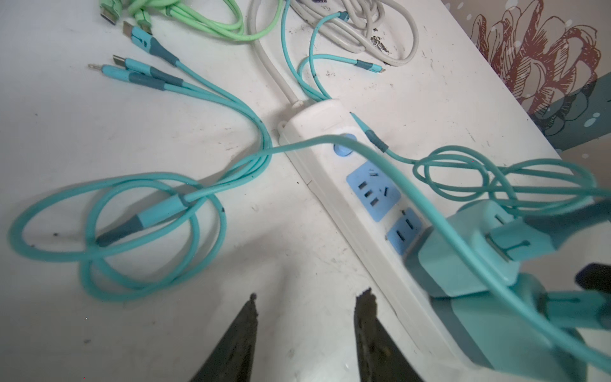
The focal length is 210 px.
<question>I want to know how far the surface at (63, 195) is from the camera.</question>
<answer>104 millimeters.</answer>
<question>Pick the nearer of the strip at (330, 158) and the plugs at (439, 267).</question>
<answer>The plugs.</answer>
<question>Which of these two is further from the camera: the surface at (90, 294), the surface at (111, 108)?</question>
<answer>The surface at (111, 108).</answer>
